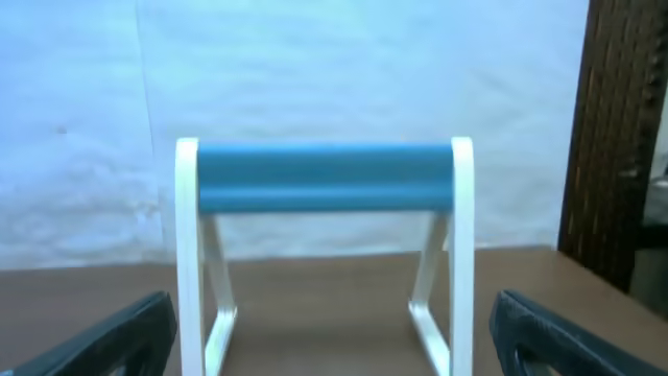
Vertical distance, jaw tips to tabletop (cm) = 28
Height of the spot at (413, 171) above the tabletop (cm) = 25
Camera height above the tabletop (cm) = 34
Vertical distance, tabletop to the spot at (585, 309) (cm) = 0
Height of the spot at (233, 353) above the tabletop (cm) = 0
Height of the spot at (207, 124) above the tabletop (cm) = 26
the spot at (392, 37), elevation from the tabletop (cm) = 41
